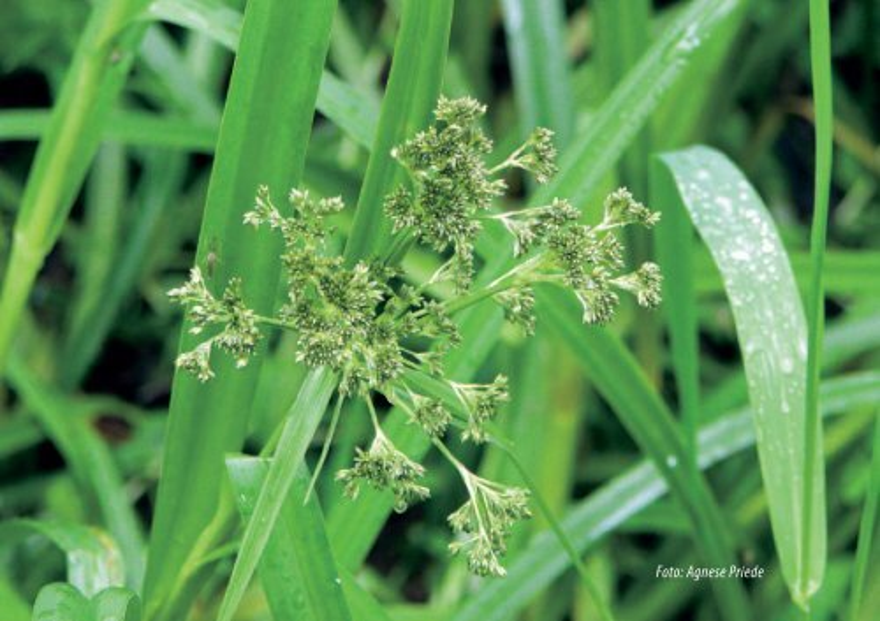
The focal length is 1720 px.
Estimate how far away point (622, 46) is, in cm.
66.4
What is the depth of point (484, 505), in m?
0.398
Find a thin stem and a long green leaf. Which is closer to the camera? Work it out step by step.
Thin stem: at (326, 447), depth ≈ 38.2 cm
Long green leaf: at (764, 347), depth ≈ 49.7 cm
Depths: 38.2 < 49.7
Answer: thin stem
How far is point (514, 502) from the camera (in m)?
0.391
